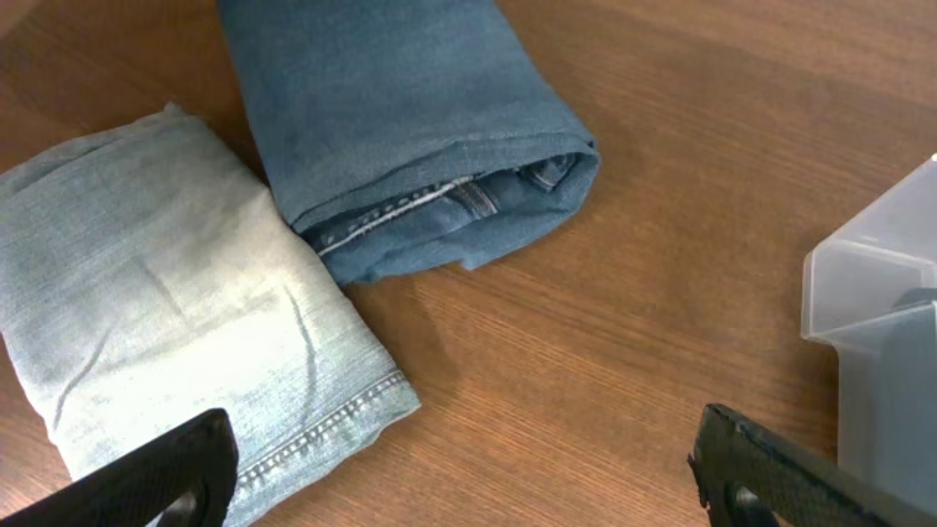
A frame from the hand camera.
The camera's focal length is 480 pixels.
What's the sideways correction so the jaws line up with the blue denim at pixel x=428, y=148? Give it in centimeters. Use a full sentence. The left/right displacement of the blue denim at pixel x=428, y=148 relative to the tool tip is 2.3 cm left.
Please estimate how far the blue denim at pixel x=428, y=148 lies ahead of the gripper tips along its pointing axis. Give it in centimeters. Use a full sentence. Ignoring sideways offset, the blue denim at pixel x=428, y=148 is ahead of the fingertips along the tool axis by 19.8 cm.
Up-down offset from the TCP line to the blue denim at pixel x=428, y=148, per the wrist camera? Give it in centimeters. Use a full sentence. Aligning the fingers with the blue denim at pixel x=428, y=148, as seen in the wrist camera, takes a vertical move of 1.3 cm up.
